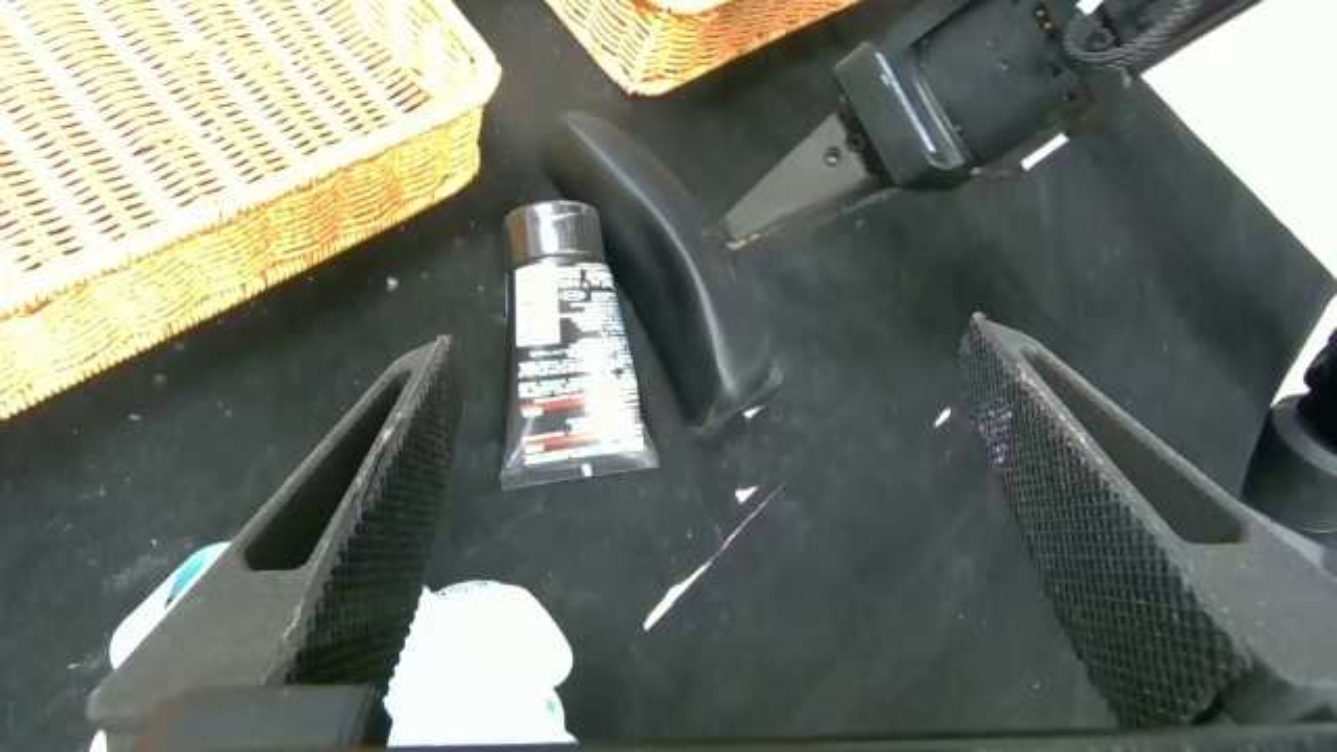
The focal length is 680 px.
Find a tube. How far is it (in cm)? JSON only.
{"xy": [569, 345], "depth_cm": 31.0}
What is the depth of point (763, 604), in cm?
32.2
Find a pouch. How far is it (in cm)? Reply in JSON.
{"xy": [659, 251], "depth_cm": 33.9}
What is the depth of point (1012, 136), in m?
0.246
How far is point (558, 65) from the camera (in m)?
0.408
